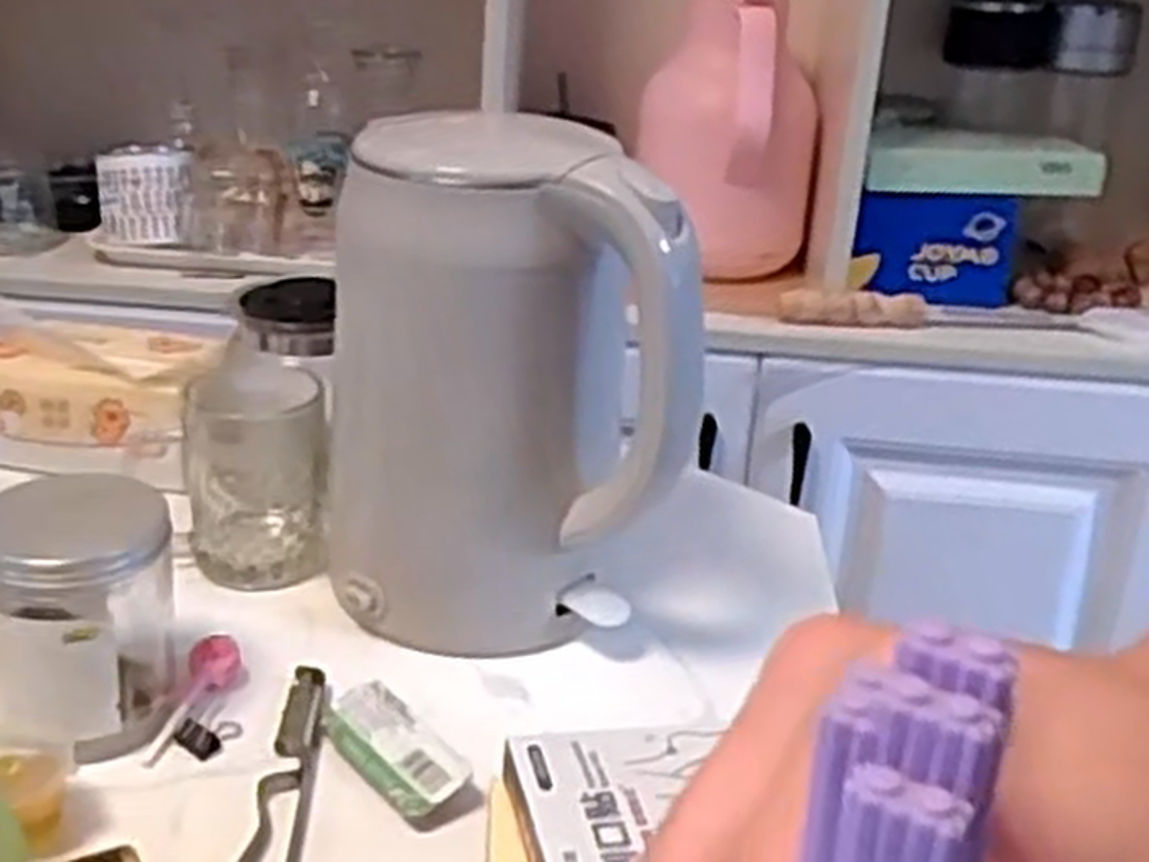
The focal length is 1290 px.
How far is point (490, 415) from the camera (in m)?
0.582
